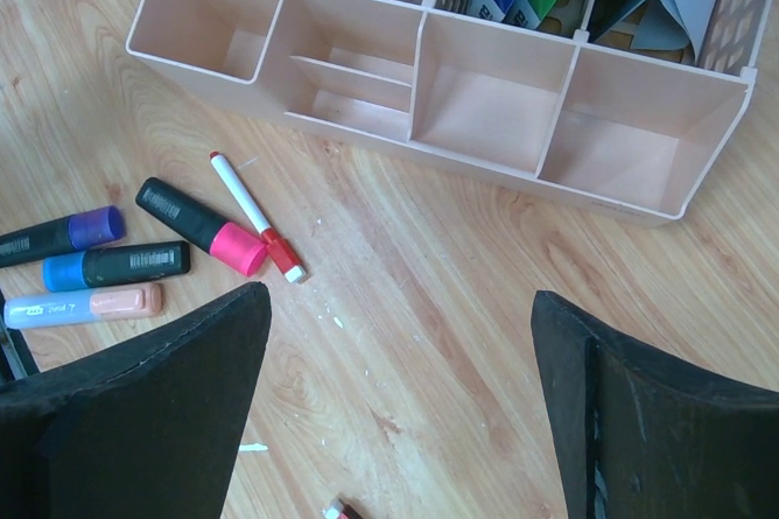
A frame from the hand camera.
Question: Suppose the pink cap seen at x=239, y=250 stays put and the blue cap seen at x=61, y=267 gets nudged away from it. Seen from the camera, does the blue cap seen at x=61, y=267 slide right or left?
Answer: left

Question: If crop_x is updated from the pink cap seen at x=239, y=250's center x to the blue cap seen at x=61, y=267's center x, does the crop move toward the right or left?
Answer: left

